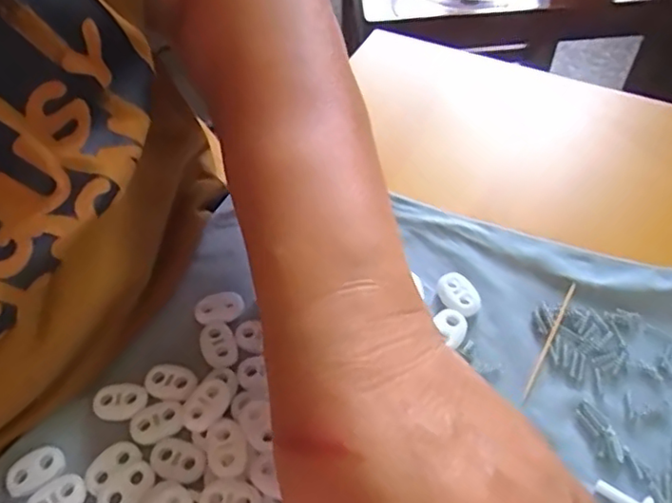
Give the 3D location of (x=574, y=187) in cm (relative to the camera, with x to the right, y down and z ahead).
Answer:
(16.6, -4.5, 42.9)

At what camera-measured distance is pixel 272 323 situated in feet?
0.624

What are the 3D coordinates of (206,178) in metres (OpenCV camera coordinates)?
(-0.069, -0.039, 0.321)

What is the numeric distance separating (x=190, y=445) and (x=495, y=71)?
30.0 centimetres

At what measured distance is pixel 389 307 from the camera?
0.186 metres

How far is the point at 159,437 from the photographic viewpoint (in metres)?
0.237

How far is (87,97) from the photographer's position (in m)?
0.215

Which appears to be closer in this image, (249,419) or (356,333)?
(356,333)

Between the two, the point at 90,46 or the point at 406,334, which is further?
the point at 90,46

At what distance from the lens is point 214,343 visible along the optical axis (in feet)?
0.857

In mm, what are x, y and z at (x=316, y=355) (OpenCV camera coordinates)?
(-5, 30, 172)

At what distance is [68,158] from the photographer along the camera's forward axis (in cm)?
21.1

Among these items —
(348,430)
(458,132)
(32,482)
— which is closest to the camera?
(348,430)

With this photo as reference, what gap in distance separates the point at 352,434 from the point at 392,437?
1.1 cm

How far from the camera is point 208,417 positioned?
0.235 meters

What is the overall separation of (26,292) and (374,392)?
0.118 meters

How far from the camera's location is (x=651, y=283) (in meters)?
0.273

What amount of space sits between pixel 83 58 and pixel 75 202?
0.163 feet

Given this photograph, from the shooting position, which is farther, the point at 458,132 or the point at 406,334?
the point at 458,132

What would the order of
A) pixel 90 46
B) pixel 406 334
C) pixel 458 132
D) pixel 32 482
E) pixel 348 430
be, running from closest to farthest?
pixel 348 430 → pixel 406 334 → pixel 90 46 → pixel 32 482 → pixel 458 132

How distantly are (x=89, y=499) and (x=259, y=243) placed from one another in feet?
0.387

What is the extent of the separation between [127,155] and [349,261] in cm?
9.8

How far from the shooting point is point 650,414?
241 millimetres
